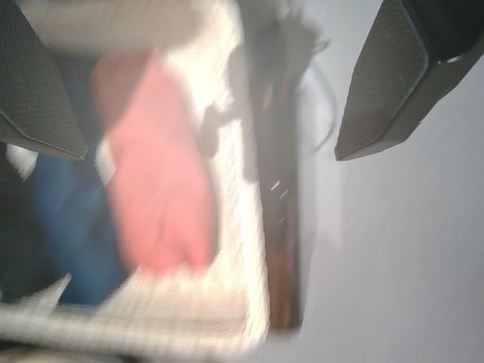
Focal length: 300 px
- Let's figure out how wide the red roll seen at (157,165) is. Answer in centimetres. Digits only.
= 9
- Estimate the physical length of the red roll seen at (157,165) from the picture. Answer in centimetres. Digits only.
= 23
